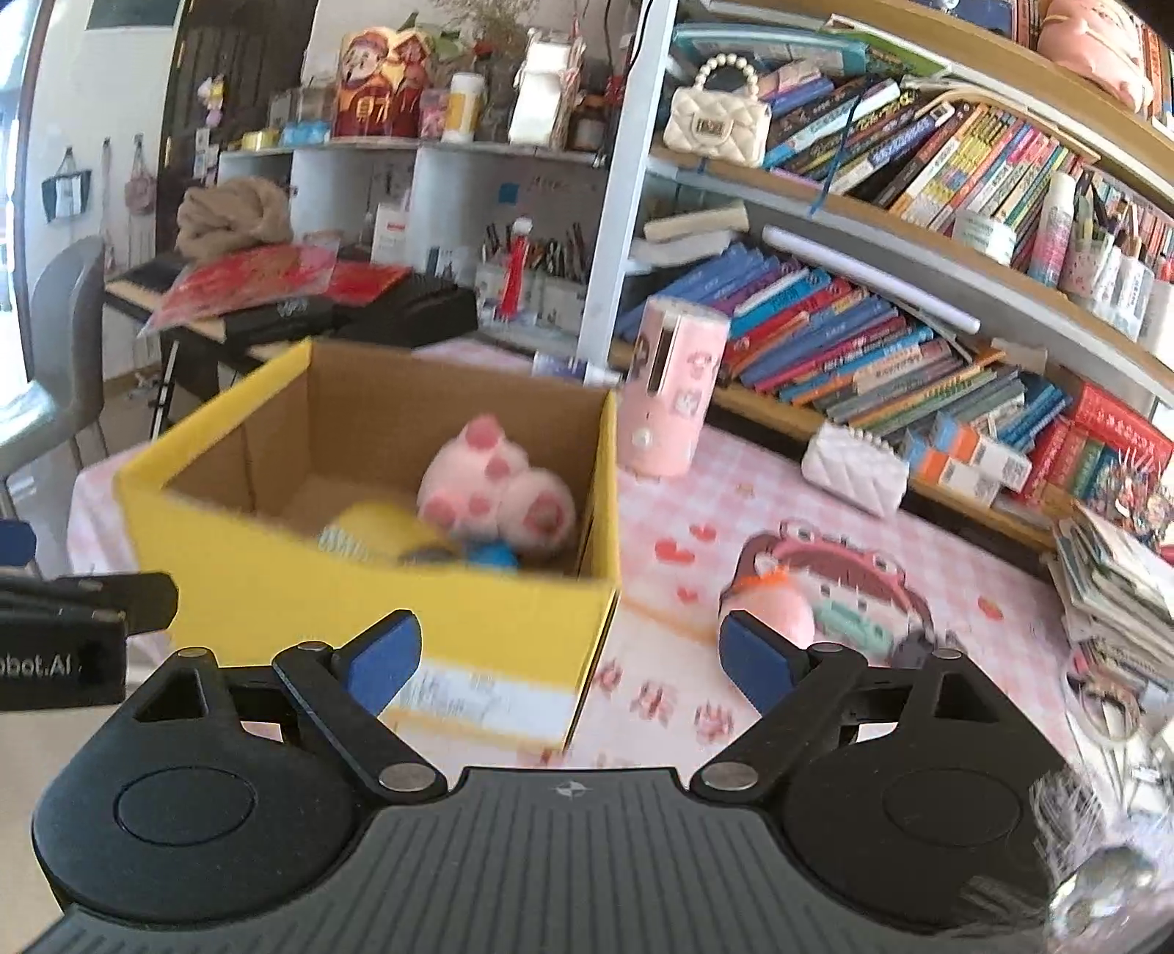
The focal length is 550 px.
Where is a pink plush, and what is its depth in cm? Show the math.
Pixel: (483, 488)
Edge pixels: (440, 450), (550, 554)
Size in pixels = sqrt((550 - 440)^2 + (554 - 450)^2) = 151 px
True size: about 10.1 cm
Depth = focal length * true size / size in pixels = 550 * 10.1 / 151 = 36.8 cm
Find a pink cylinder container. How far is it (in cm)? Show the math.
Pixel: (666, 395)
Edge pixels: (627, 379), (709, 400)
Size in pixels = sqrt((709 - 627)^2 + (400 - 379)^2) = 85 px
True size: about 7.9 cm
Depth = focal length * true size / size in pixels = 550 * 7.9 / 85 = 51.1 cm
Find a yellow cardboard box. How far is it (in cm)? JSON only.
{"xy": [279, 481], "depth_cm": 36.5}
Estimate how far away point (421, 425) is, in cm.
39.7
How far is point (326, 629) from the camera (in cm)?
22.0
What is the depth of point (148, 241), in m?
1.74
